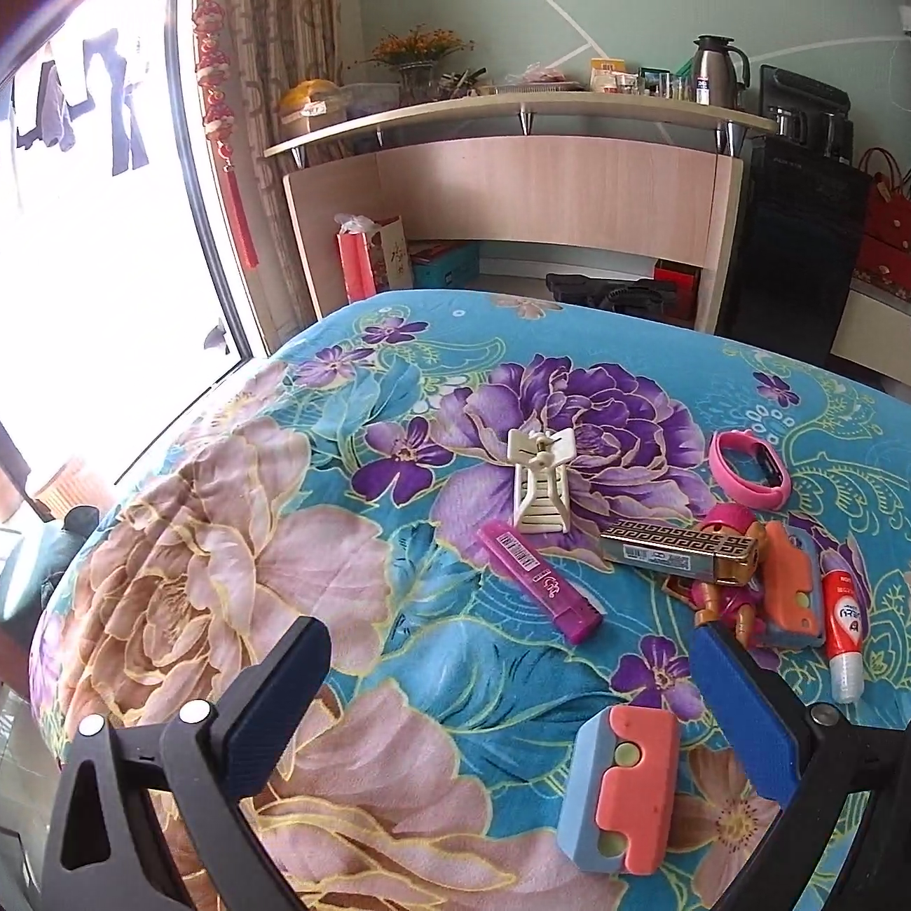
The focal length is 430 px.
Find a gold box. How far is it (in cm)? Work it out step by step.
Pixel: (681, 554)
Opposite edges: (677, 577), (682, 528)
Apparent size = √((682 − 677)² + (577 − 528)²) = 49 px
Physical size ≈ 2.3 cm
Depth = focal length × physical size ÷ apparent size = 430 × 2.3 ÷ 49 = 20.2 cm
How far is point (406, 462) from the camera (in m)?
0.272
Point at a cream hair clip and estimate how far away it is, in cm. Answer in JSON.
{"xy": [539, 484], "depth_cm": 22.5}
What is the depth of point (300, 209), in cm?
100.8
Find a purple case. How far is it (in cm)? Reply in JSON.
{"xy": [542, 582], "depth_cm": 20.4}
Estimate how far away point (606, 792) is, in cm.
12.7
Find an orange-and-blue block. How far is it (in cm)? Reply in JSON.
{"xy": [621, 785], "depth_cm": 12.8}
